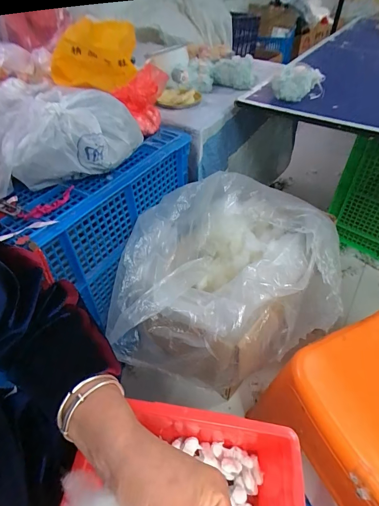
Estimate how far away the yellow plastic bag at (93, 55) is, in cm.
75.9
